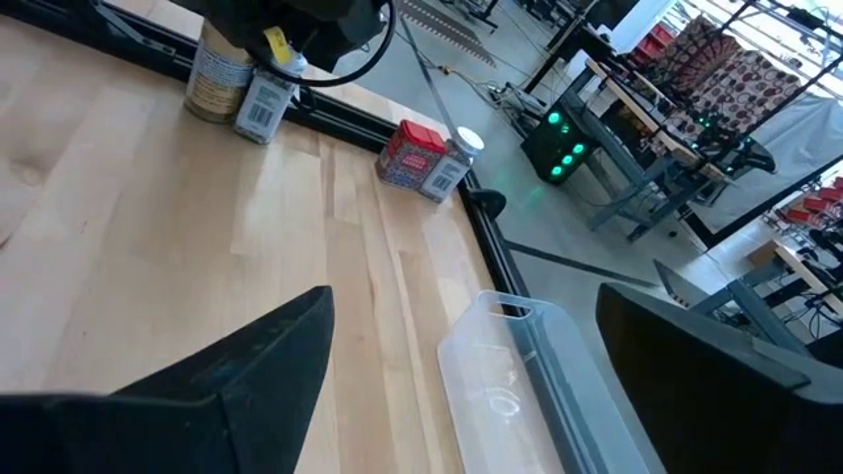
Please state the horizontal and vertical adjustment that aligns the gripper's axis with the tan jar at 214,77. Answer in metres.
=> 0.226m left and 0.058m up
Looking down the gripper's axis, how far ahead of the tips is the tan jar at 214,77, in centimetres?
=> Approx. 37.9cm
